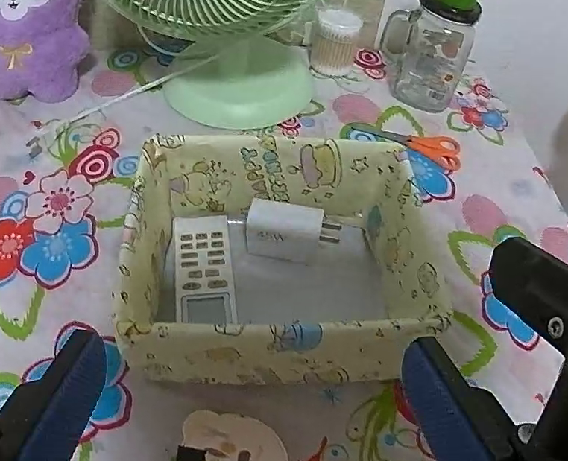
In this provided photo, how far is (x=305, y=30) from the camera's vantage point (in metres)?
0.553

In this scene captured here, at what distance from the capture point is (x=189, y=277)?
0.333 metres

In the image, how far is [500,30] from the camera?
0.599 meters

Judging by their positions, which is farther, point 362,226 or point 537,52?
point 537,52

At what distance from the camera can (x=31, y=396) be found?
82 millimetres

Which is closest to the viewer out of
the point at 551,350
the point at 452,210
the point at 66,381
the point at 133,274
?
the point at 66,381

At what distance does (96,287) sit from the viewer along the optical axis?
0.348 m

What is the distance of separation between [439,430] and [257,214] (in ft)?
0.855

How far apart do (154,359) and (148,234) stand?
8.4cm

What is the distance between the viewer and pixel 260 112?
0.475 metres

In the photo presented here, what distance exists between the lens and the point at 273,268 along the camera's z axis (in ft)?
1.209

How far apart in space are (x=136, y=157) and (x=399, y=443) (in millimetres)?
352

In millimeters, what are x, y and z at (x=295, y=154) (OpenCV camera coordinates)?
(9, -56, 337)

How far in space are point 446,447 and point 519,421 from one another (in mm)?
294

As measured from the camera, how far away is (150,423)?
0.292 meters

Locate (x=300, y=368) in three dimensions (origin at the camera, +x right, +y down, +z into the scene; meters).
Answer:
(0.011, 0.087, 0.279)

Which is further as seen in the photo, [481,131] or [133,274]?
[481,131]
